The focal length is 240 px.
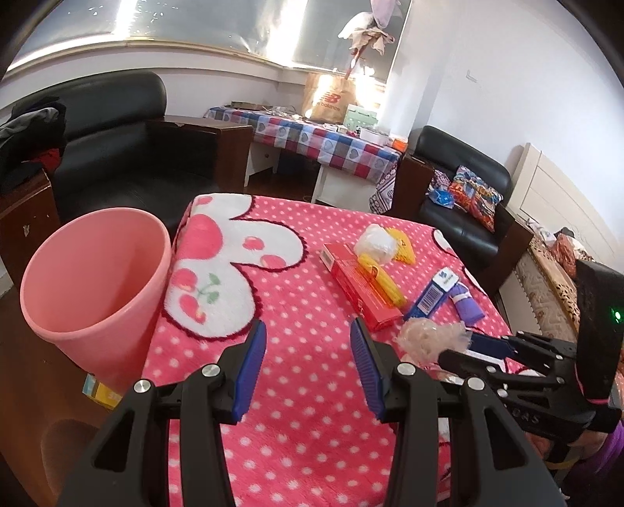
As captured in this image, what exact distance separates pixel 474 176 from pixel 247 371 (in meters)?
1.761

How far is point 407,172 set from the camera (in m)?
1.092

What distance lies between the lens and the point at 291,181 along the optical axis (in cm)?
187.3

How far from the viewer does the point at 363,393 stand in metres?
0.199

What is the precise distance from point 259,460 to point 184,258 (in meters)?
0.229

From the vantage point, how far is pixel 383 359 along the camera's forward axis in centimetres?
8.6

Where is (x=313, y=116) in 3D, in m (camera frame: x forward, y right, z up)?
(1.462, 0.022, 1.047)

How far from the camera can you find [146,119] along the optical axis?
2.494 ft

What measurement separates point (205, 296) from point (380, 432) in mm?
222

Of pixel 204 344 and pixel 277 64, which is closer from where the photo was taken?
pixel 204 344

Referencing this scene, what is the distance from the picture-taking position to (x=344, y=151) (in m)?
1.212

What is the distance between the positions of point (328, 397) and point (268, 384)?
5.4cm

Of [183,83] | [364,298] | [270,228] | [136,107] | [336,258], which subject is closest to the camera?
[364,298]

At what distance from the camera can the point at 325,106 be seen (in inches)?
55.42

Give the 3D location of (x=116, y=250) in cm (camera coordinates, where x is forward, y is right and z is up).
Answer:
(29.0, -30.7, 2.2)

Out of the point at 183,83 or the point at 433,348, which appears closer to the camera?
the point at 433,348

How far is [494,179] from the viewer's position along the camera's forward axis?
1.273 metres
